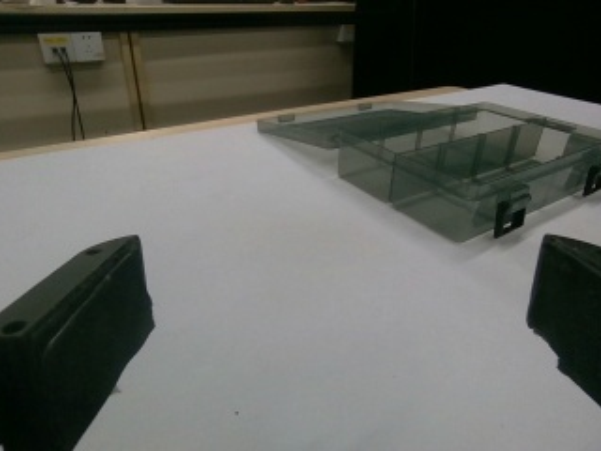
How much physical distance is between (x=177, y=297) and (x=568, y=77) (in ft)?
3.326

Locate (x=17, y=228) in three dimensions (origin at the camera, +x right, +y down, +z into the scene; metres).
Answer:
(-0.186, 0.002, 0.264)

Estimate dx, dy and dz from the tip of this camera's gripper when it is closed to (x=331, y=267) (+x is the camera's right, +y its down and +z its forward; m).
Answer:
(0.010, 0.017, 0.121)

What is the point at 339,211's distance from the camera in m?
0.293

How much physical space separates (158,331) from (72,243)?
104 mm

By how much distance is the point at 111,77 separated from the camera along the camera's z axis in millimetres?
1341

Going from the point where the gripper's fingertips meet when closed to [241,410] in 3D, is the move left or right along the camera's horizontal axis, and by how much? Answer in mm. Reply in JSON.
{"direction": "left", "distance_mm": 31}

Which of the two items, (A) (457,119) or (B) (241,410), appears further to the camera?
(A) (457,119)

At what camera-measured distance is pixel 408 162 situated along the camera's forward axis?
0.277m

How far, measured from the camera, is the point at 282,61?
1.644 meters

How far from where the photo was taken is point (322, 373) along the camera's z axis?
17.1 centimetres

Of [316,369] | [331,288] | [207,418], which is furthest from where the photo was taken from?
[331,288]

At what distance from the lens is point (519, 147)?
14.41 inches

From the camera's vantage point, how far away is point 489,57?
1048 mm

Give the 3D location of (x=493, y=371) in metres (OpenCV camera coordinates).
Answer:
(0.082, 0.062, 0.174)

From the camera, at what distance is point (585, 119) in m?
0.519

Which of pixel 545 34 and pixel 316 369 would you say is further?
pixel 545 34

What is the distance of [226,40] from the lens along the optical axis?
1.486m

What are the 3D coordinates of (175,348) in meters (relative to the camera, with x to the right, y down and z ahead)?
(-0.055, 0.055, 0.180)

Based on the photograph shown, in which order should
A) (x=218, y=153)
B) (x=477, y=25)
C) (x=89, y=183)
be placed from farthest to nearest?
(x=477, y=25) → (x=218, y=153) → (x=89, y=183)

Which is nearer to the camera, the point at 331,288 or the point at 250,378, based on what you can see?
the point at 250,378

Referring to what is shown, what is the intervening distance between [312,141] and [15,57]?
123.3 cm

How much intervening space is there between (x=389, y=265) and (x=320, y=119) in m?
0.278

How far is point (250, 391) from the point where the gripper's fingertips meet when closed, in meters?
0.081

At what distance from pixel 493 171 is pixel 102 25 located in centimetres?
132.0

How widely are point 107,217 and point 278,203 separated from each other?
0.391 ft

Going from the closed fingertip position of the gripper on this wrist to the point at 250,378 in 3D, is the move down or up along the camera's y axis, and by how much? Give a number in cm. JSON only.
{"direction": "down", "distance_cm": 5.6}
